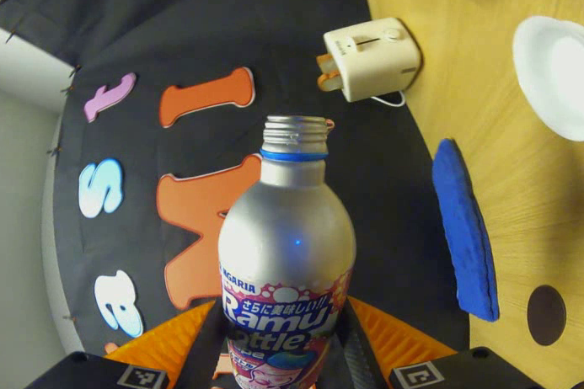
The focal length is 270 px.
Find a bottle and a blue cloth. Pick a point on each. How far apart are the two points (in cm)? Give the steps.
Bottle: pixel (288, 231), depth ≈ 9.1 cm
Blue cloth: pixel (461, 214), depth ≈ 37.2 cm
Gap across the image ≈ 30.5 cm
Depth gap = 37.2 − 9.1 = 28.1 cm
Total distance = √(gap across the image² + depth gap²) = √(30.5² + 28.1²) = 41.5 cm
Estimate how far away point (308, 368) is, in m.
0.113
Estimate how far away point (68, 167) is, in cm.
78.5
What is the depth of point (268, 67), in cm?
62.0
